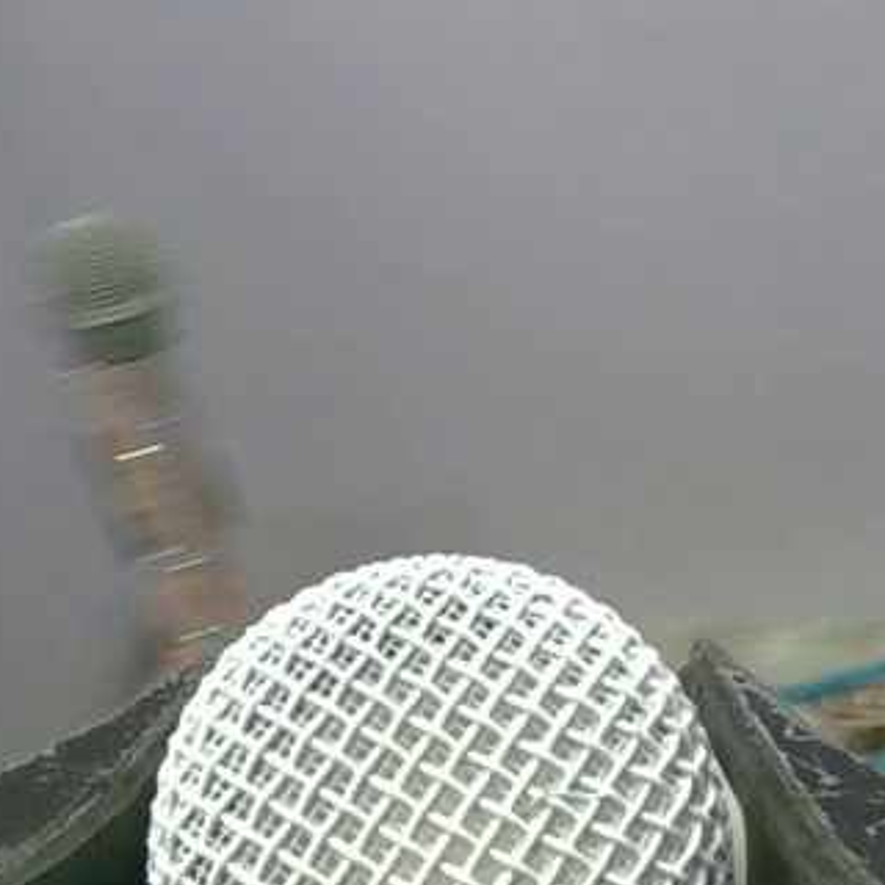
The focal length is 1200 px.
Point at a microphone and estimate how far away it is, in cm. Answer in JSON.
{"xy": [449, 839], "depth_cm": 9.0}
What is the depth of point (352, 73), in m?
0.64
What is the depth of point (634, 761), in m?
0.10
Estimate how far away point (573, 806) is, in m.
0.09
